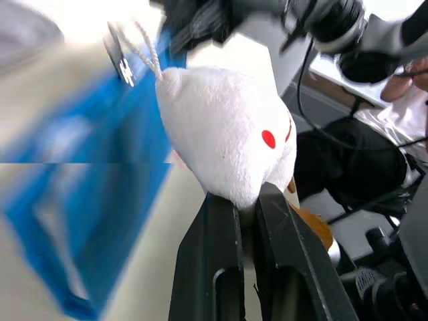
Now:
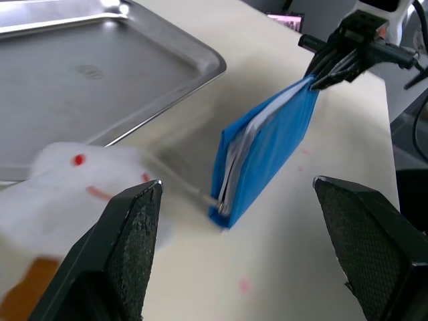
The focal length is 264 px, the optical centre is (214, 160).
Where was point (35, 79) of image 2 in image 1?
out of view
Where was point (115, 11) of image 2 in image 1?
out of view
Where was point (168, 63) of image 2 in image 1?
out of view
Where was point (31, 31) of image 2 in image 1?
out of view
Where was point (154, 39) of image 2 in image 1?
out of view
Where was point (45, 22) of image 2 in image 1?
out of view
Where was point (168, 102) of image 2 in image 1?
out of view
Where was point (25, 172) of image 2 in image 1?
out of view
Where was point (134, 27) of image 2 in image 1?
out of view
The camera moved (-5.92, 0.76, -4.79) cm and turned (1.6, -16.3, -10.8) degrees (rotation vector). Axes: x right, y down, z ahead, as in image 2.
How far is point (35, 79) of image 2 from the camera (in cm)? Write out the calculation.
Same point in image 1: out of view, so can't triangulate
Estimated depth ≈ 24.4 cm
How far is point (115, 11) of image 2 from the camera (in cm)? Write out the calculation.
Same point in image 1: out of view, so can't triangulate
Estimated depth ≈ 38.2 cm
